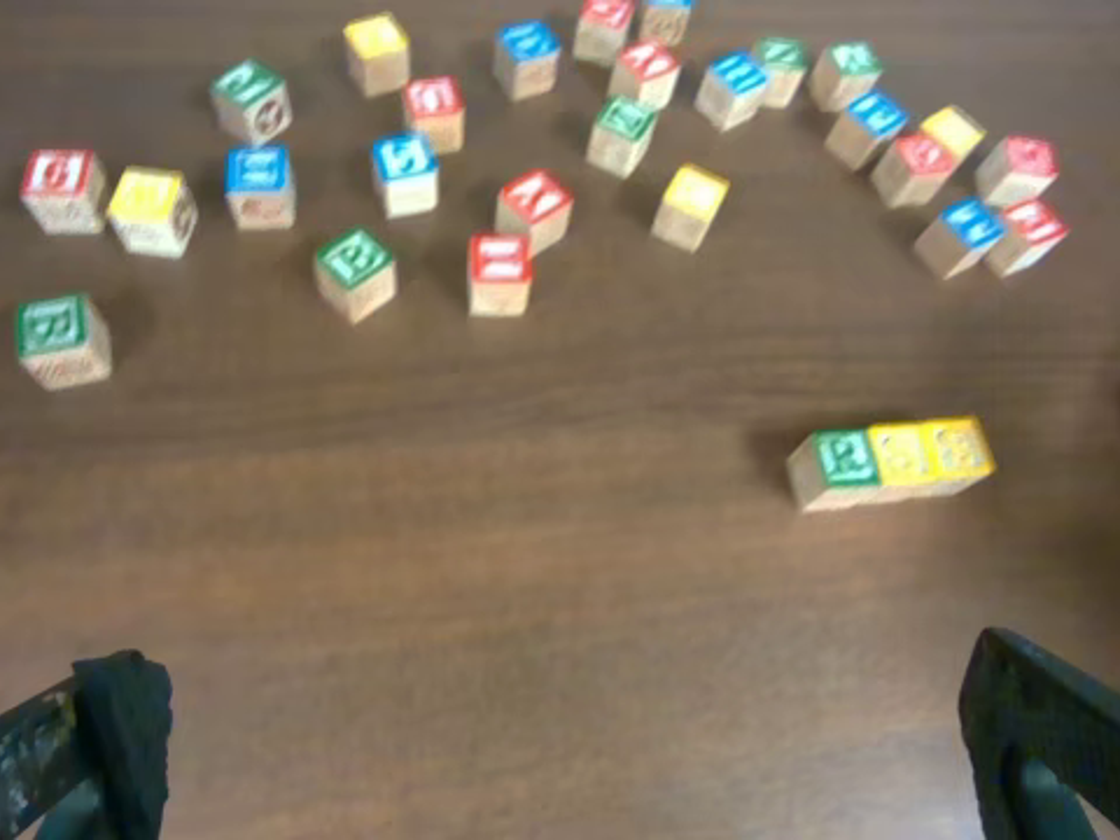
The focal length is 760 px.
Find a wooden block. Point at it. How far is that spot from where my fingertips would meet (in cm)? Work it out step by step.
Where the fingertips would meet: pixel (534, 690), depth ≈ 9.5 cm
Wooden block: pixel (61, 190), depth ≈ 38.7 cm
Ahead = object depth − fingertip depth = 38.7 − 9.5 = 29.2 cm
Right of the fingertips ≈ -24.6 cm
Down from the fingertips ≈ -15.3 cm
Distance = √(ahead² + right² + down²) = √(29.2² + (-24.6)² + (-15.3)²) = 41.1 cm
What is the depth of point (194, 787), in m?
0.302
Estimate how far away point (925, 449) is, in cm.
37.7
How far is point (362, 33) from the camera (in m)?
0.462
